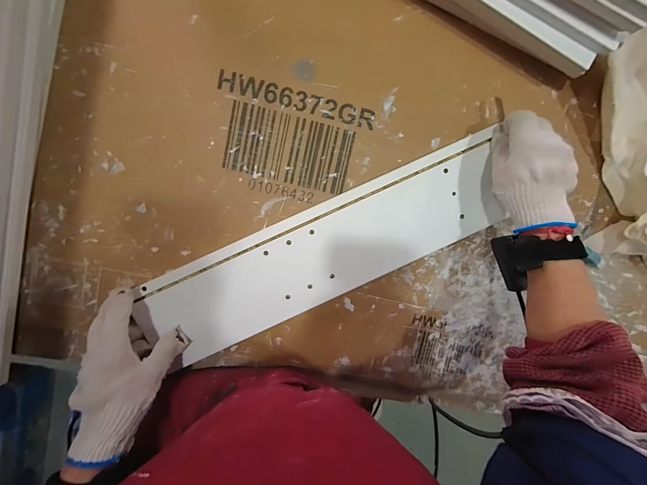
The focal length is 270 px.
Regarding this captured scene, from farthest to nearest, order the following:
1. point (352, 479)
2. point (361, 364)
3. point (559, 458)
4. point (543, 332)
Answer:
point (361, 364) → point (543, 332) → point (559, 458) → point (352, 479)

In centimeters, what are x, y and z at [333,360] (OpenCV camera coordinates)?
(1.5, 16.7, 38.6)

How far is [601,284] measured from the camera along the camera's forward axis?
400mm

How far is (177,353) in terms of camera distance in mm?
335

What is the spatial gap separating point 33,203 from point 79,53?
0.178m

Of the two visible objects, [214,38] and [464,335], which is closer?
[214,38]

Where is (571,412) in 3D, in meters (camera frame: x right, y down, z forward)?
(0.207, 0.142, 0.227)

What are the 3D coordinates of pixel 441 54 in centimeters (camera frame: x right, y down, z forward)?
(14.8, -23.3, 34.0)

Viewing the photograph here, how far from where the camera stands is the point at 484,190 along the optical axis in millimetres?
359

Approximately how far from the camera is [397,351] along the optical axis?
393mm

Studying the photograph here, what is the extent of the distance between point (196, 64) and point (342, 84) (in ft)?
0.568

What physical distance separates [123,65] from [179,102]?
0.222ft

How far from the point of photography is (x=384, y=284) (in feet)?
1.240

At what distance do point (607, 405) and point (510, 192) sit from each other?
20.3 cm

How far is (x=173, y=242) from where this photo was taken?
1.136 ft

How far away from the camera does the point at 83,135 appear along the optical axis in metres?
0.319

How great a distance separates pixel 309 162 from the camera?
1.141ft

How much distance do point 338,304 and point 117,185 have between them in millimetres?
313

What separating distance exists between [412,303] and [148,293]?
34.6cm

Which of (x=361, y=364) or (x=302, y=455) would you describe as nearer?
(x=302, y=455)

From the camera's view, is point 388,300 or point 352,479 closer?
point 352,479

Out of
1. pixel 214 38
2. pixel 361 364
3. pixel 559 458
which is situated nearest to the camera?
pixel 559 458

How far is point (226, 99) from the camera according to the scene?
1.080ft
